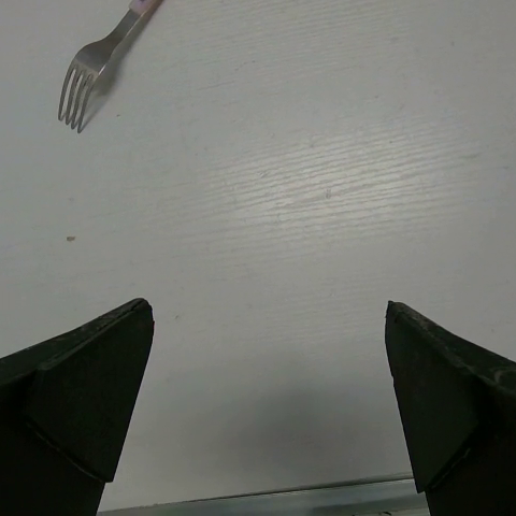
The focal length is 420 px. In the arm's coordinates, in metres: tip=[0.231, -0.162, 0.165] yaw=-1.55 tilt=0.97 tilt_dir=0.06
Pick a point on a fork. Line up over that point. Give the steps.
Fork: pixel (88, 65)
Spot straight below the gripper: (289, 303)
Offset right in the picture ≈ -0.148 m
Offset up in the picture ≈ 0.175 m
Picture right, in the arm's axes = (cos(yaw), sin(yaw)) = (cos(-1.55), sin(-1.55)) = (0.021, -1.000)
Picture up, in the arm's axes = (-sin(yaw), cos(yaw)) = (1.000, 0.021)
Move = offset right × picture right + offset up × picture up = -0.148 × (0.021, -1.000) + 0.175 × (1.000, 0.021) = (0.172, 0.152) m
New position = tip + move = (0.231, -0.162) + (0.172, 0.152) = (0.403, -0.010) m
Length of the move = √(0.172² + 0.152²) = 0.230 m
Lined up to begin with (within 0.02 m)? 0.230 ≥ 0.02, so no
